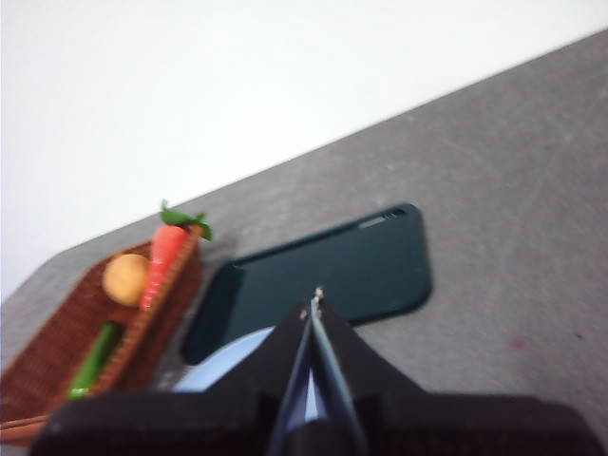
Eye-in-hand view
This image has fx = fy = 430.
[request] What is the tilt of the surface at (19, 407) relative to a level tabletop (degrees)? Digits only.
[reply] 74
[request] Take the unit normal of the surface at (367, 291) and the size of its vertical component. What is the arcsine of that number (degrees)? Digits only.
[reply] 87
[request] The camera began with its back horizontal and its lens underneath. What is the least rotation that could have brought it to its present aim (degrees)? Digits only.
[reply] 62
